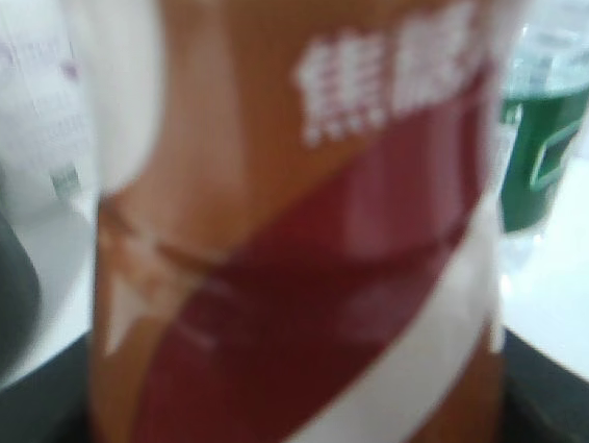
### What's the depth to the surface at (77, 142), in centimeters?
24.4 centimeters

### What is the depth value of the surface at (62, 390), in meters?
0.075 meters

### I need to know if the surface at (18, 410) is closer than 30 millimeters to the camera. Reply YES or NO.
NO

